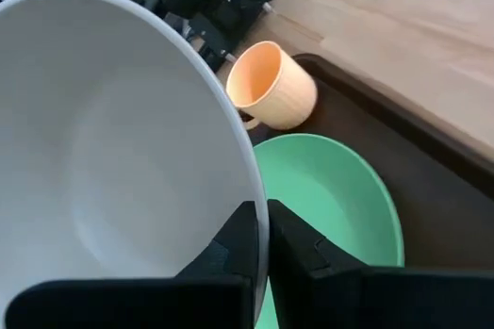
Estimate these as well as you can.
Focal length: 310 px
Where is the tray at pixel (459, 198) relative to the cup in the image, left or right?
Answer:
right
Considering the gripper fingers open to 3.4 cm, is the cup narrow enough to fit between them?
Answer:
no
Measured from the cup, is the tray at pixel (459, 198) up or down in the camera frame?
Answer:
down
